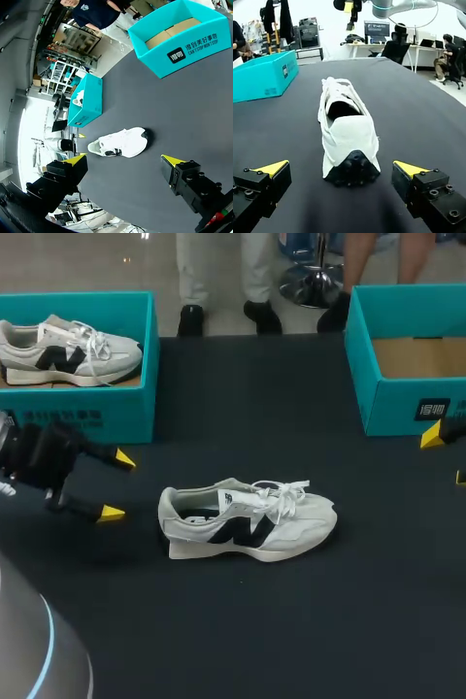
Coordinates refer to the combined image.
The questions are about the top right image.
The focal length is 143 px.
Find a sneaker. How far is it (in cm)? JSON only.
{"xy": [344, 130], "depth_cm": 15.9}
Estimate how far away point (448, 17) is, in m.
2.534
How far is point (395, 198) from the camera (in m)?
0.171
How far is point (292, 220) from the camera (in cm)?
14.6
